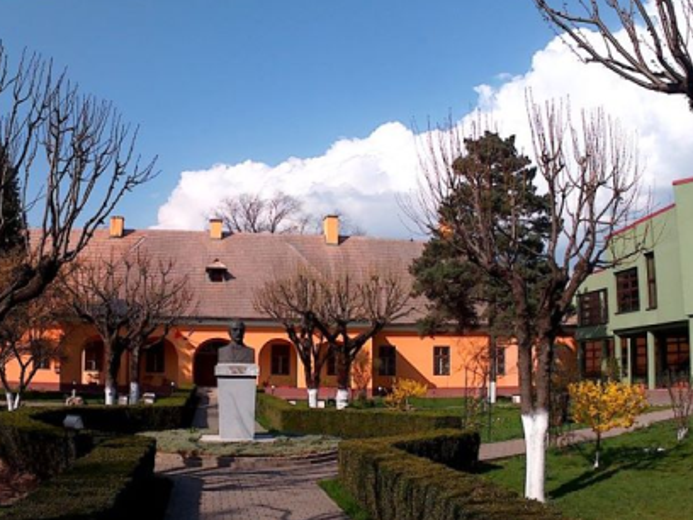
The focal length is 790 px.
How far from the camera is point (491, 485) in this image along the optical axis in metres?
8.54

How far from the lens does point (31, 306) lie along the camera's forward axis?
24.9 metres

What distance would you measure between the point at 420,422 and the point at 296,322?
15.6 metres

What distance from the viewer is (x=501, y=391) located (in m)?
39.7

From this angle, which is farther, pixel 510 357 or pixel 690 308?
pixel 510 357

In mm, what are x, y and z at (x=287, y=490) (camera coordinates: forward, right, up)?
(13026, -983, -3856)

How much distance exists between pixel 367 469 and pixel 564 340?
33.6 meters

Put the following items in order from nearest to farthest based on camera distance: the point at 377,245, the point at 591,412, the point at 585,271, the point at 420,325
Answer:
the point at 585,271 < the point at 591,412 < the point at 420,325 < the point at 377,245

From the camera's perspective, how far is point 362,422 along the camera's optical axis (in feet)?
64.6

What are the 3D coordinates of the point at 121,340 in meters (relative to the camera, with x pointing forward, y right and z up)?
(26.89, -7.84, -2.81)

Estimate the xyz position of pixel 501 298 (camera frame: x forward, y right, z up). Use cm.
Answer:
(3211, 620, -155)

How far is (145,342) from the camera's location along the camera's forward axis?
1230 inches

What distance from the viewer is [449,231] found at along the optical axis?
13.0m

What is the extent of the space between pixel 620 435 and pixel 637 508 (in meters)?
8.03

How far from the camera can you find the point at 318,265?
1627 inches

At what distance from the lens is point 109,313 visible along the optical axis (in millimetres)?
25472

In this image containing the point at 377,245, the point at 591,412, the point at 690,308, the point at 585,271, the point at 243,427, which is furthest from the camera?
the point at 377,245

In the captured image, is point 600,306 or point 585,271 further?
point 600,306

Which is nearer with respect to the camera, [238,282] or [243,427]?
[243,427]

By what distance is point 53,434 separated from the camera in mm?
12887

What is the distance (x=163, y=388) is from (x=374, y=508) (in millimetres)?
28862

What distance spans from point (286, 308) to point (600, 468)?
1922 centimetres

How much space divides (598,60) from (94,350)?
36445 mm
